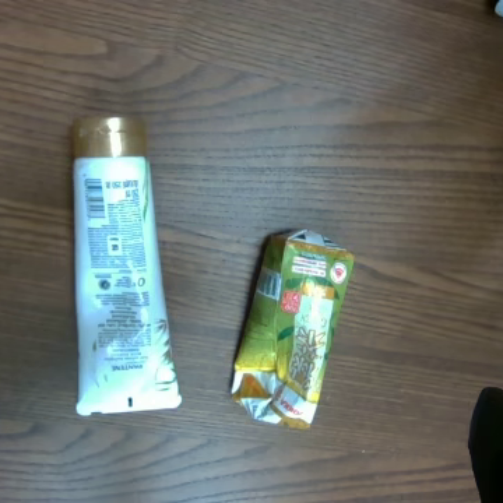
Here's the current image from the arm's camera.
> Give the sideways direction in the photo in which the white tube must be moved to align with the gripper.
right
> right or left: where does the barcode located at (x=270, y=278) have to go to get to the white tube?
left
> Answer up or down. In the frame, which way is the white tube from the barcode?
down
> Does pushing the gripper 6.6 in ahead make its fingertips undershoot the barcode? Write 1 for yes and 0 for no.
1
